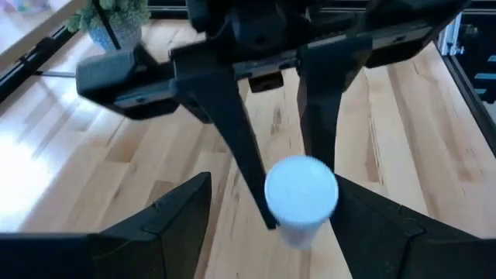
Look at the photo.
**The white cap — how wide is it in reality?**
Probably around 26 millimetres.

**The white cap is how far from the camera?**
90 millimetres.

